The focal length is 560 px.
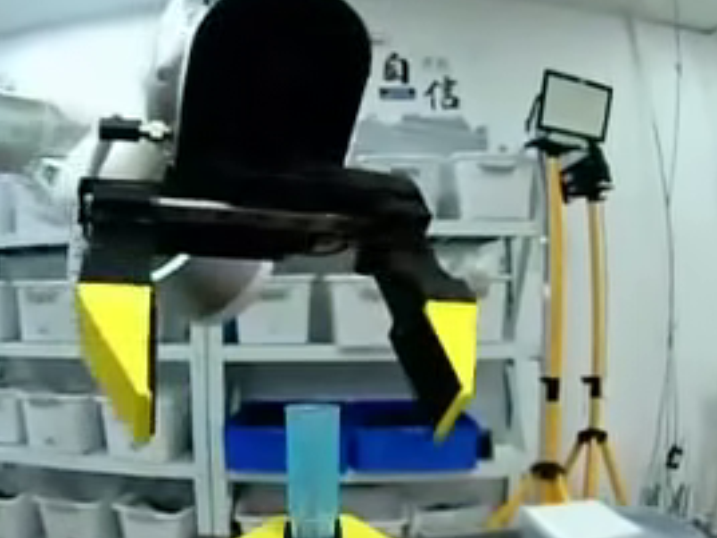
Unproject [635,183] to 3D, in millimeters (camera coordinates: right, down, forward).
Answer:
(1342, -433, 2488)

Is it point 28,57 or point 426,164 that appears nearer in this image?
point 426,164

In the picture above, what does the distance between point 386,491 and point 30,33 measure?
2.882 meters

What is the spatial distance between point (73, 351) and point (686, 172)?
2895mm

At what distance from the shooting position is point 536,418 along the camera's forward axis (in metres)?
2.282

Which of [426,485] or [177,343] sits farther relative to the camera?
[426,485]

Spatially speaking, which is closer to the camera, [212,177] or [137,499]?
[212,177]

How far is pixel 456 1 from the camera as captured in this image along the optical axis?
2543 millimetres

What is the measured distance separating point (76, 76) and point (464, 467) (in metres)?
2.499

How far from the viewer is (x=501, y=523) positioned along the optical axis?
1728mm

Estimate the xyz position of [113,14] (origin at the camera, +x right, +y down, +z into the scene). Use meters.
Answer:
(-1.222, -1.336, 2.502)

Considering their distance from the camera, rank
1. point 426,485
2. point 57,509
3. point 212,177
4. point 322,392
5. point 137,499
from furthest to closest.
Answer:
point 322,392 → point 426,485 → point 137,499 → point 57,509 → point 212,177

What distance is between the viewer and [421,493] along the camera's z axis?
7.076 feet

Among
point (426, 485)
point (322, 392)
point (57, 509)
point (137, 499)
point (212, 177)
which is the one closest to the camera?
point (212, 177)

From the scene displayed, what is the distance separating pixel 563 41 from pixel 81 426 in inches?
108.58

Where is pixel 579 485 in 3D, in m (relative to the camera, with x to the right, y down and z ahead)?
(1.002, 0.941, 2.253)

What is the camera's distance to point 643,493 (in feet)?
7.664

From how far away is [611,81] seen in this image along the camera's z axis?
99.82 inches

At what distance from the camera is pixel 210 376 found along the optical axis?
182.3cm

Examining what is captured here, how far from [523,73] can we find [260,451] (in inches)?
80.24

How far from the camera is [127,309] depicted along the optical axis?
0.141 m

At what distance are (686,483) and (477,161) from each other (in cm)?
193.5

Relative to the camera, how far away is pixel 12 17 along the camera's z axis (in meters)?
2.360
